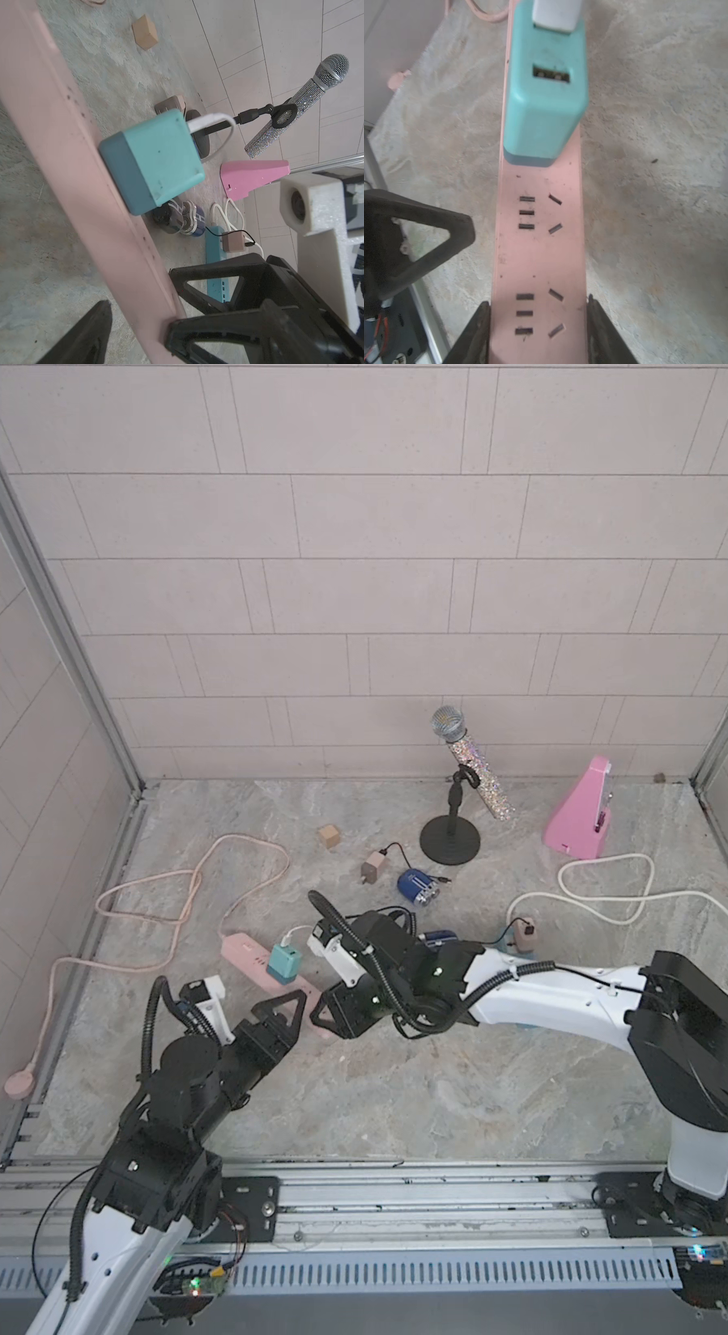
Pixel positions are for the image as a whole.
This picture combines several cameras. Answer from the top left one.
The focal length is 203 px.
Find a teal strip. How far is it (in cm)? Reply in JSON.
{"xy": [214, 247], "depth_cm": 42.3}
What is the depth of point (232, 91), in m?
0.642
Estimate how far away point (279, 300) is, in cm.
13.6
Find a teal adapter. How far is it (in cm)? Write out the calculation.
Position in the image: (155, 163)
Endpoints: (114, 181), (193, 142)
Span in pixels = sqrt((193 - 114)^2 + (181 - 142)^2) = 88 px
Physical span ≈ 4.2 cm
Distance = focal length * physical span / span in pixels = 203 * 4.2 / 88 = 9.7 cm
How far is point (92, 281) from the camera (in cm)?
17.5
